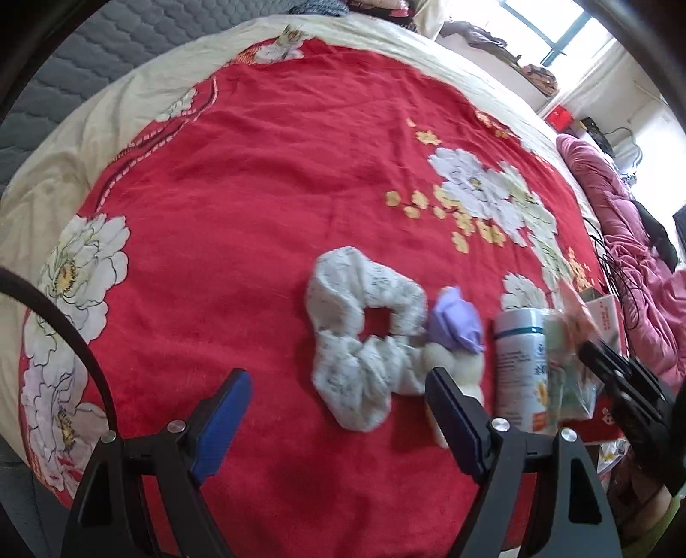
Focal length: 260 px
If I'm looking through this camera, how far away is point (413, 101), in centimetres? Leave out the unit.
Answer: 33.0
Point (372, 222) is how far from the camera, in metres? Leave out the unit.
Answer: 0.204
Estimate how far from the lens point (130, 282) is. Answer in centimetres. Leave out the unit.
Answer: 12.8
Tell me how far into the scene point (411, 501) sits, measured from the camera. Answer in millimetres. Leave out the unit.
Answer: 129
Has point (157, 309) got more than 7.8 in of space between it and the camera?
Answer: No
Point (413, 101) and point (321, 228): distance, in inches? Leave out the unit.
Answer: 13.2
